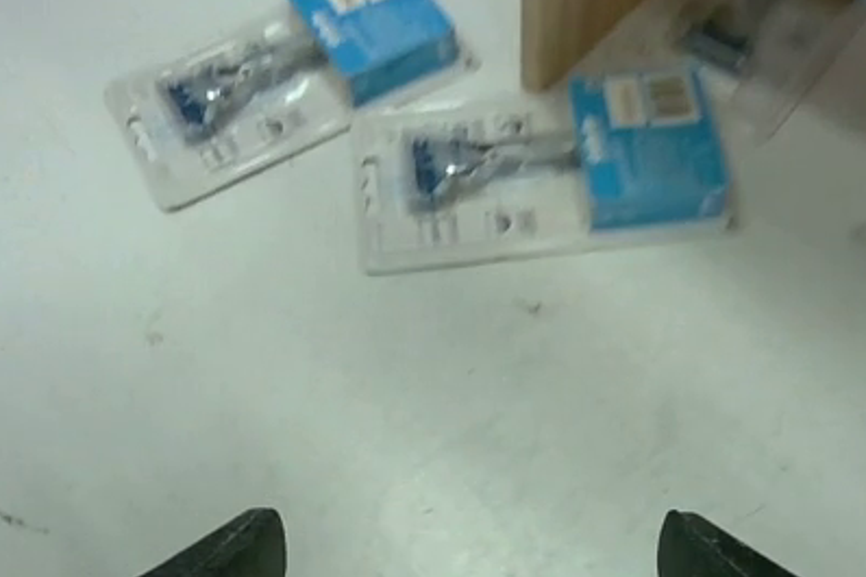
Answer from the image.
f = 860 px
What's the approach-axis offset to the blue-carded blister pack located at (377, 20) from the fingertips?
Approximately 38.9 cm

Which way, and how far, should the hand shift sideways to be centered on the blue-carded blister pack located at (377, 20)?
5.0 cm to the left

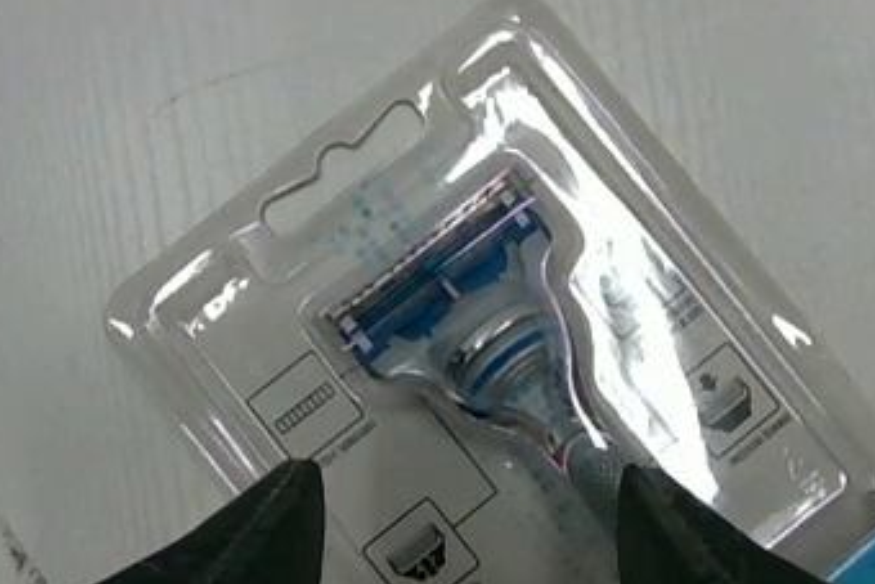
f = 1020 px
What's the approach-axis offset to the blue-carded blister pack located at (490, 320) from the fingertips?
Approximately 4.0 cm

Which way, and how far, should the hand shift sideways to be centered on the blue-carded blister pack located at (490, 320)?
0.6 cm to the right

